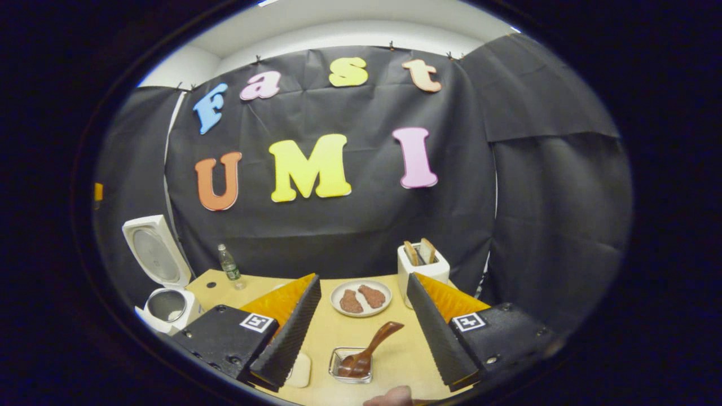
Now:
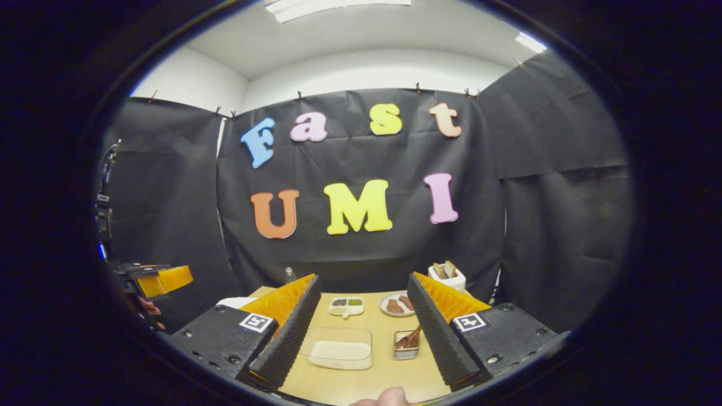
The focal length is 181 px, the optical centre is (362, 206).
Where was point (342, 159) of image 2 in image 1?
[292, 113]
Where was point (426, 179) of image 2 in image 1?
[396, 133]
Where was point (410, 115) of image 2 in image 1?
[380, 69]
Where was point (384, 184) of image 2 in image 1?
[342, 139]
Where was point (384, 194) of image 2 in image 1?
[342, 151]
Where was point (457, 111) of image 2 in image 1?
[437, 69]
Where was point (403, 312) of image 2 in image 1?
[362, 310]
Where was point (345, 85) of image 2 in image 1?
[309, 47]
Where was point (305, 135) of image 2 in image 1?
[255, 93]
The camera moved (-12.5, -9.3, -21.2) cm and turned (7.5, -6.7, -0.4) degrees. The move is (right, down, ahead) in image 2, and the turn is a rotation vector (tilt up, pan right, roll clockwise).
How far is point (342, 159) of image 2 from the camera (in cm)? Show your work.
Same point in image 1: (292, 113)
Lens distortion: too large to triangulate
Depth by eye ≈ 102.3 cm
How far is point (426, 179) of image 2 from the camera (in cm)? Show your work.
Same point in image 1: (396, 133)
Lens distortion: too large to triangulate
Depth by eye ≈ 98.0 cm
